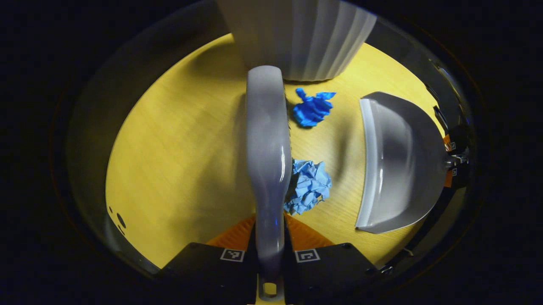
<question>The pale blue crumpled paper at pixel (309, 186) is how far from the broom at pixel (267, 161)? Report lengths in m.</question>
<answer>0.068 m</answer>
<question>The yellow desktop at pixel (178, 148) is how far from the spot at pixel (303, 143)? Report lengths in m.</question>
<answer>0.171 m</answer>
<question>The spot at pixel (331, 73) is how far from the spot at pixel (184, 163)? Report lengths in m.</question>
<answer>0.255 m</answer>
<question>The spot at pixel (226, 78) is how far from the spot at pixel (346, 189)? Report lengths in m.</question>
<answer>0.259 m</answer>
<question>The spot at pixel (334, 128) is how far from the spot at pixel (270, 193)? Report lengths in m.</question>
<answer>0.134 m</answer>
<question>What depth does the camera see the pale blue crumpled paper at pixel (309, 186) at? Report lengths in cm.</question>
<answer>12.6 cm</answer>
